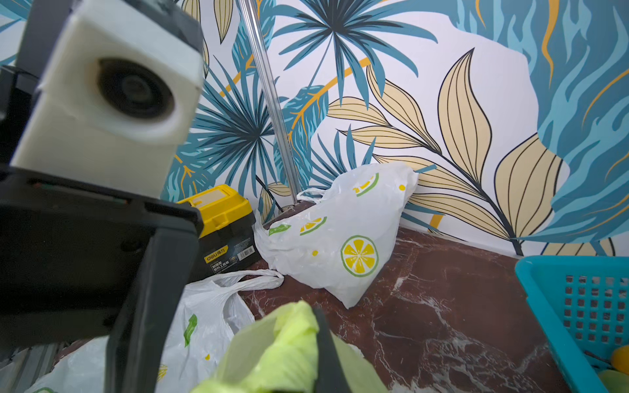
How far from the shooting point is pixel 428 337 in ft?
1.041

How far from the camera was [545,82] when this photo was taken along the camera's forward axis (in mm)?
326

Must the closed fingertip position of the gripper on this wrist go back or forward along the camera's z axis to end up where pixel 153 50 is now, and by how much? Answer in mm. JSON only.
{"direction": "back", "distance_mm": 30}

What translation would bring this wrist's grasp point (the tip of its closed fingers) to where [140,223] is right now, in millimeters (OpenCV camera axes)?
(-76, -38, 4)

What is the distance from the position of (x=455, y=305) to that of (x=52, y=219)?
452mm

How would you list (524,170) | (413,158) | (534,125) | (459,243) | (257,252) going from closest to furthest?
1. (534,125)
2. (524,170)
3. (459,243)
4. (413,158)
5. (257,252)

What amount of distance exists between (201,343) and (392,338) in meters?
0.317

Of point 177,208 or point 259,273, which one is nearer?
point 177,208

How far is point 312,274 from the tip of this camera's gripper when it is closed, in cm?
31.0

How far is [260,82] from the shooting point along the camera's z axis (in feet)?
2.503

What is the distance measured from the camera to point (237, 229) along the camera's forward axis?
1.693ft

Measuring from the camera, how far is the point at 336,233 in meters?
0.418

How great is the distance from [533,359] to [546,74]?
362 millimetres

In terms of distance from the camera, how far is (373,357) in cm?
31.2

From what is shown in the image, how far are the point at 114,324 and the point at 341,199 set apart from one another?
0.411m

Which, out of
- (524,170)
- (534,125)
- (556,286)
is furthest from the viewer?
(524,170)

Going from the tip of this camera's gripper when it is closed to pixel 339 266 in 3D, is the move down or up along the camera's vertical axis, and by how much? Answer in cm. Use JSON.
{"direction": "down", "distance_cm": 6.6}

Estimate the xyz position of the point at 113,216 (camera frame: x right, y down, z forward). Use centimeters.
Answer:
(-8.3, 0.9, 9.3)

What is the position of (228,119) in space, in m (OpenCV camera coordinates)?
(-0.258, -0.221, 0.708)

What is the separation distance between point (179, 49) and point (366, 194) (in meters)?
0.407

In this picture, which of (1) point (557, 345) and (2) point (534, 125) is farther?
(2) point (534, 125)

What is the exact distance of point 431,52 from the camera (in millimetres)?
413

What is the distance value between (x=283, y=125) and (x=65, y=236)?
2.526 feet

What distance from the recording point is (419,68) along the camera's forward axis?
0.437 m

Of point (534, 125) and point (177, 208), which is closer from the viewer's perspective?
point (177, 208)

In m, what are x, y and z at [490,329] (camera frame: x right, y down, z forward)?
(0.253, 0.177, 0.307)

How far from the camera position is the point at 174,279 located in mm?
94
